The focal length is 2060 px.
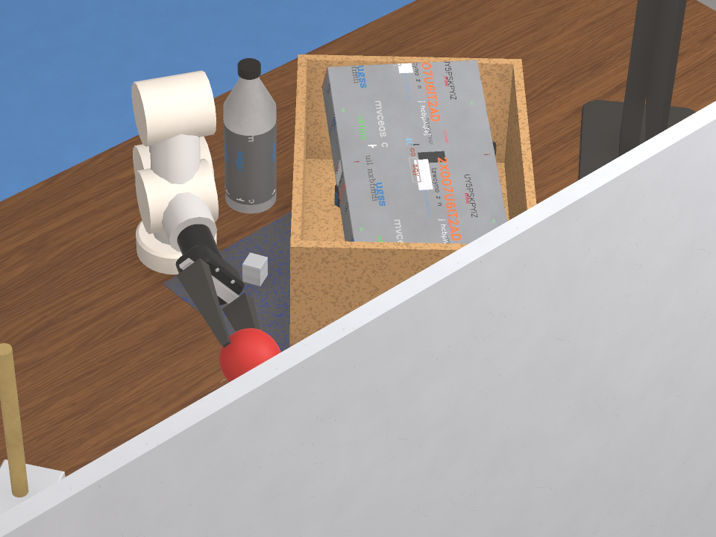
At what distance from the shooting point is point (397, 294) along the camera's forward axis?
1835 mm

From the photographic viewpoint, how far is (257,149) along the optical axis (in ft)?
8.861

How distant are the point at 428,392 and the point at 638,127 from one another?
3.260 feet

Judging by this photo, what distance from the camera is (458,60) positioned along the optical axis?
9.045ft

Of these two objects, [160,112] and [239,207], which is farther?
[239,207]

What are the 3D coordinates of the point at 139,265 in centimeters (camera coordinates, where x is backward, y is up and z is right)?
(-268.2, 0.3, -28.5)

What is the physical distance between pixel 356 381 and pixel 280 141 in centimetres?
109.2

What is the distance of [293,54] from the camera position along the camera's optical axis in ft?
14.592

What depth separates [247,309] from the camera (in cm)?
248.7

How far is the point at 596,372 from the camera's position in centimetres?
215.1

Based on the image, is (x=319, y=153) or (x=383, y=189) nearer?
(x=383, y=189)

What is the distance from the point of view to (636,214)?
2.037 metres

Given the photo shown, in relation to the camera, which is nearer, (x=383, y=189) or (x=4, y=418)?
(x=4, y=418)

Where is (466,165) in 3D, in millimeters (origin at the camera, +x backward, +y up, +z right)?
(-2617, 131, 138)

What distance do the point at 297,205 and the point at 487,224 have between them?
0.814ft

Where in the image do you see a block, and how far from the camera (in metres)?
(255, 269), 2.640 metres

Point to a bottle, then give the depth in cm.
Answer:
(250,142), 269.1 cm

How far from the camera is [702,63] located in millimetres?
3062

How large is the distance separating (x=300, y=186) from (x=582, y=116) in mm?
569
